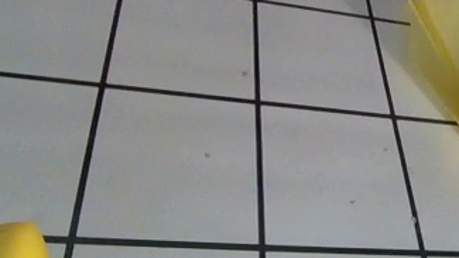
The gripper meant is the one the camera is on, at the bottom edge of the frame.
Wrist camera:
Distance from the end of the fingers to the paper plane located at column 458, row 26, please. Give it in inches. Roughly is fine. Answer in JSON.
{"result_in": 15}
